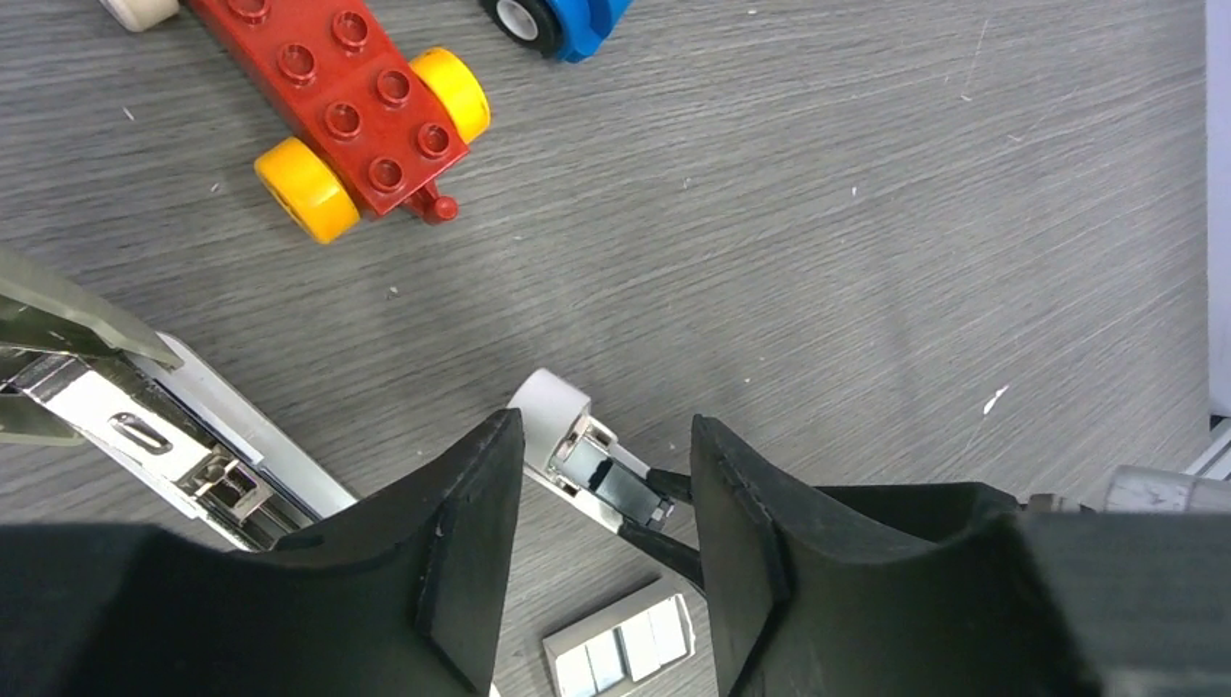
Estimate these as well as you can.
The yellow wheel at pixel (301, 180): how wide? I'd estimate 0.6 in.
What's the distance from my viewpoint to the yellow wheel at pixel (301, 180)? Depth: 6.2 in.
